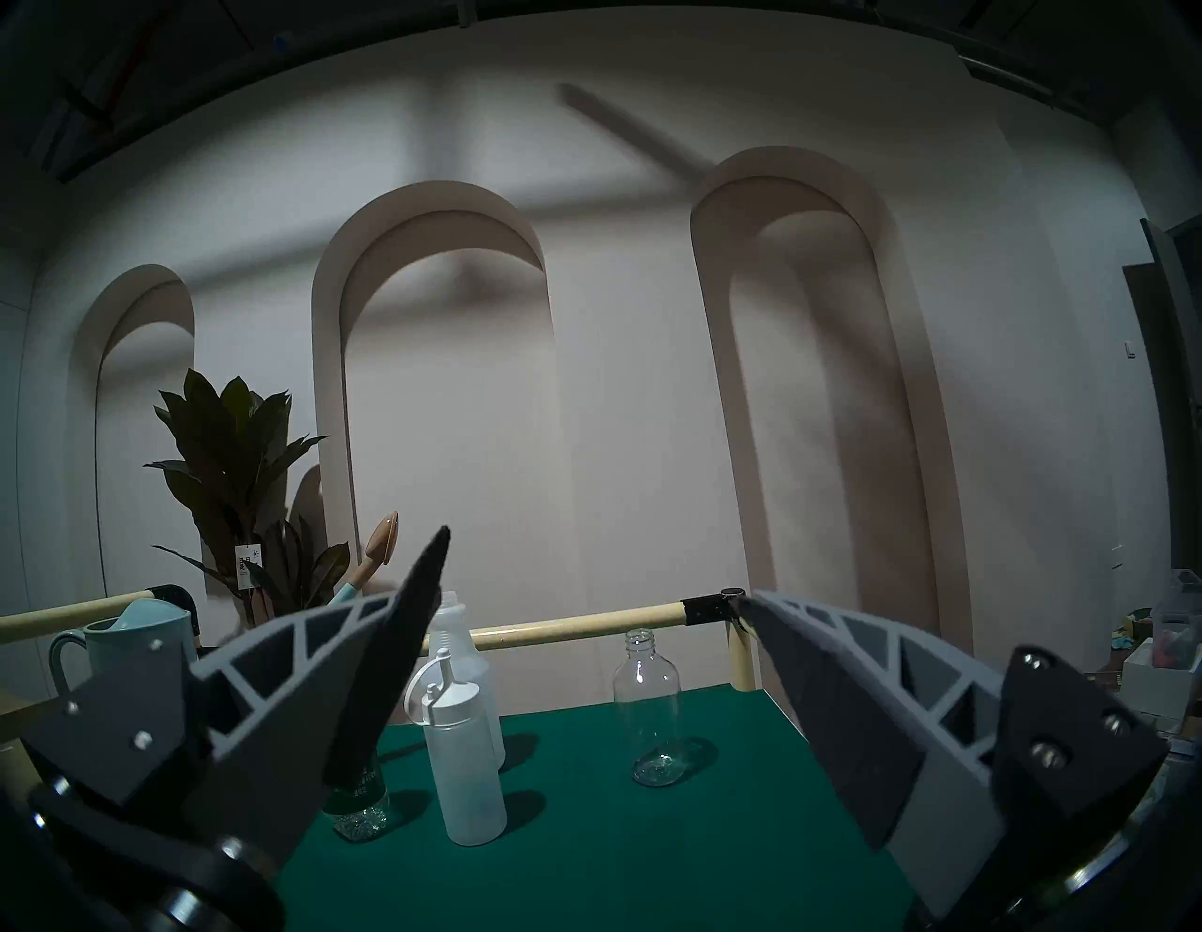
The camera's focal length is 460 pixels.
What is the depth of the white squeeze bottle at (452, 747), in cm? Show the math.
Real span ≈ 4.9 cm
Opposite edges: (428, 753), (490, 739)
Span in the image = sqrt((490 - 428)^2 + (753 - 739)^2) = 64 px
Depth = focal length * real span / span in the image = 460 * 4.9 / 64 = 35.2 cm
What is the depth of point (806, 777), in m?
0.354
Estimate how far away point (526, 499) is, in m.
1.595
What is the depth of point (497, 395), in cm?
162.3
